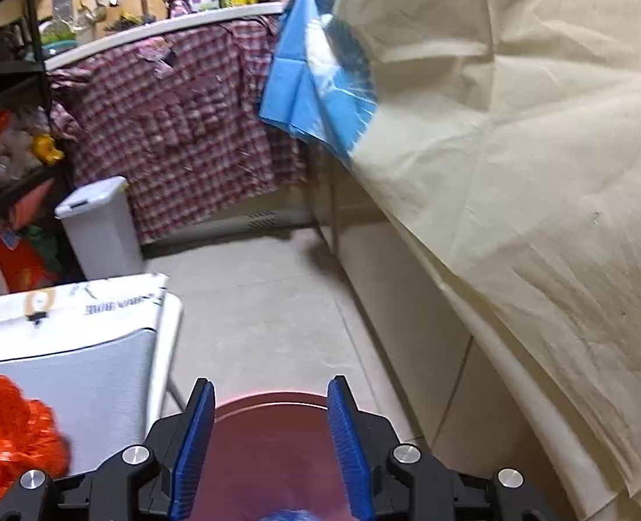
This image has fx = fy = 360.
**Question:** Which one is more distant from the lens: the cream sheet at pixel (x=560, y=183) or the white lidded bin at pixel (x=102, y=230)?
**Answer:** The white lidded bin.

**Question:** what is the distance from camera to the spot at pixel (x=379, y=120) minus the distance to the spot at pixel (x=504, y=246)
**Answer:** Roughly 6.9 inches.

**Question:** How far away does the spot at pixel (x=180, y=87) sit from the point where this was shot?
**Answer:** Roughly 38.4 inches.

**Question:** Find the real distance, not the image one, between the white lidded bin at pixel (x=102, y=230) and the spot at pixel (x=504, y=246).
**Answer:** Roughly 41.4 inches.

